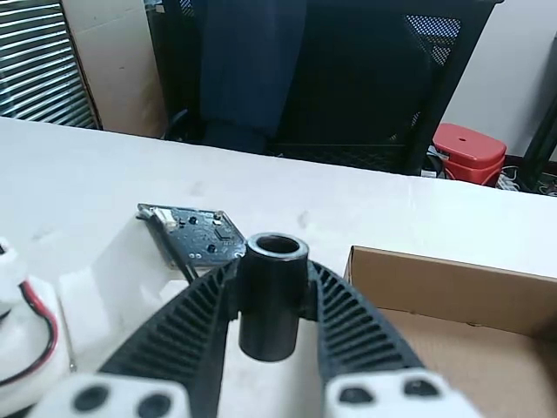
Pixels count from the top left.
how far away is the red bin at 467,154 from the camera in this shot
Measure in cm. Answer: About 181.1 centimeters
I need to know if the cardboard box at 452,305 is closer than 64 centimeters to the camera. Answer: Yes
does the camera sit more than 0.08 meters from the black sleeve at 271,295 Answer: Yes
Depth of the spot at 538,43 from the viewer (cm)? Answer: About 196.5 centimeters
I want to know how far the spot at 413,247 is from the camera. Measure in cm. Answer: About 38.5 centimeters
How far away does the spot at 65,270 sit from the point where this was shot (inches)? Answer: About 12.4 inches
